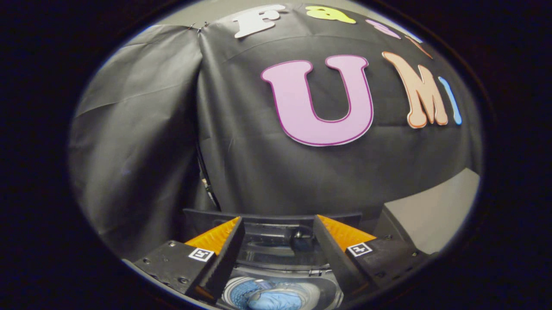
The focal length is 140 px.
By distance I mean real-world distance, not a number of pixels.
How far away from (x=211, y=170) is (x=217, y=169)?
22 millimetres

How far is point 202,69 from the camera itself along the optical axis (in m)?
0.332

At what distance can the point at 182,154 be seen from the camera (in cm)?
34.3

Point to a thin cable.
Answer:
(205, 181)

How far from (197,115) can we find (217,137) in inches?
4.47

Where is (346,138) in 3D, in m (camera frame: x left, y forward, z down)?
(-0.174, 0.330, -0.065)

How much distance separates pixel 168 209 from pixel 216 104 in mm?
382

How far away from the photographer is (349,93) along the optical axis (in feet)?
0.954

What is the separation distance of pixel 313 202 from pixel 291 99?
1.093 feet

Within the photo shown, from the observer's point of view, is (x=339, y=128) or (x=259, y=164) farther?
(x=259, y=164)

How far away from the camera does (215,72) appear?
13.34 inches

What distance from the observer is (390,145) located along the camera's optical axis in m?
0.298

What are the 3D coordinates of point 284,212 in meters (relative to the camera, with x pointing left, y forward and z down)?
(-0.016, 0.407, 0.183)

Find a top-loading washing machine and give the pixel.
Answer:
(319,286)

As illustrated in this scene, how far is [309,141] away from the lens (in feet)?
1.175

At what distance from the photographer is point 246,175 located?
0.413 metres

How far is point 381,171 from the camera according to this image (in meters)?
0.319
